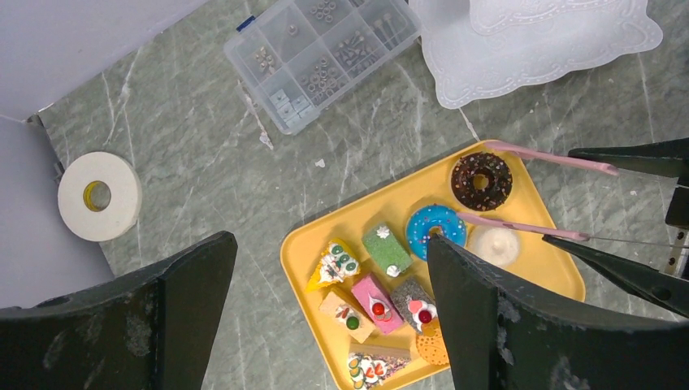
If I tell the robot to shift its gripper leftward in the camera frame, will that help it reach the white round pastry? no
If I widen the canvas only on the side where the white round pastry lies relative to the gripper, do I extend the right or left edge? right
